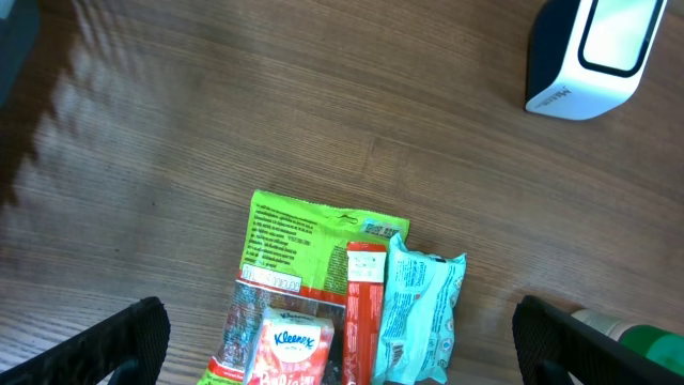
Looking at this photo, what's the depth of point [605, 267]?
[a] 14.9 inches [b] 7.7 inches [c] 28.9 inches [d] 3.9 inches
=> [a] 14.9 inches
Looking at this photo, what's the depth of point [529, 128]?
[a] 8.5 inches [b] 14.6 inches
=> [b] 14.6 inches
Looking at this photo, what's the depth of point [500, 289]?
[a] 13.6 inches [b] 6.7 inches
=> [a] 13.6 inches
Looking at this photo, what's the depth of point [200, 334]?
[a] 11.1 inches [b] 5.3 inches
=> [a] 11.1 inches
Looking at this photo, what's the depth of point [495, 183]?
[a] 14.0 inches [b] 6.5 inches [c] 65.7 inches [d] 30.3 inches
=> [a] 14.0 inches
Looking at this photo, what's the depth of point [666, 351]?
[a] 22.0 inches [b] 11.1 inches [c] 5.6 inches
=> [b] 11.1 inches
